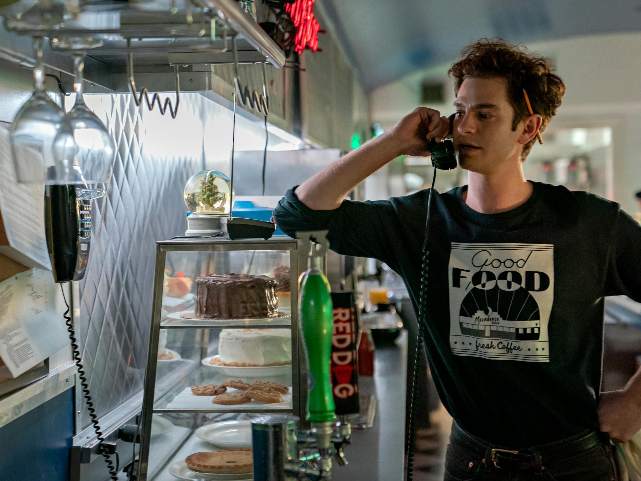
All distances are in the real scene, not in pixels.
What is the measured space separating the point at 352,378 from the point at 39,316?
834 mm

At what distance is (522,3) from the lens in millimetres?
5105

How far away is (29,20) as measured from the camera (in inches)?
32.5

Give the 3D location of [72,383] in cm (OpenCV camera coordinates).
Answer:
(-66, 38, 157)

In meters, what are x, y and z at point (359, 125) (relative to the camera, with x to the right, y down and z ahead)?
(0.42, -1.23, 6.26)

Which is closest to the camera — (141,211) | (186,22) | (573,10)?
(186,22)

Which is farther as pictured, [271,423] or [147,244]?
[147,244]

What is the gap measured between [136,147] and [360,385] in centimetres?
141

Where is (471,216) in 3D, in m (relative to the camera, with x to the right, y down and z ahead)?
(0.44, -0.07, 1.70)

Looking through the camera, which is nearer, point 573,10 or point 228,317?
point 228,317

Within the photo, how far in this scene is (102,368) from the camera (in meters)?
1.82

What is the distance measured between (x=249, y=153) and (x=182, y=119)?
369 mm

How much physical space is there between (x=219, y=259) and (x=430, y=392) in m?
2.94

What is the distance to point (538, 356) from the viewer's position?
157 cm

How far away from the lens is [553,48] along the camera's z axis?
7.29 meters

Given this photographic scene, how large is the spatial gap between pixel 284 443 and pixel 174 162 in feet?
5.34

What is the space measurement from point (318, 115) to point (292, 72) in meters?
0.65

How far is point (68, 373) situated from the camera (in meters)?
1.54

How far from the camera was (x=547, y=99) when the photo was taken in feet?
5.78

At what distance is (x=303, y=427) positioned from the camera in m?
1.57

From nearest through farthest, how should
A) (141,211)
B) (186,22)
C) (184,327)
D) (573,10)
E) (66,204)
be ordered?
(186,22), (66,204), (184,327), (141,211), (573,10)

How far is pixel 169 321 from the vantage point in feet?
5.35
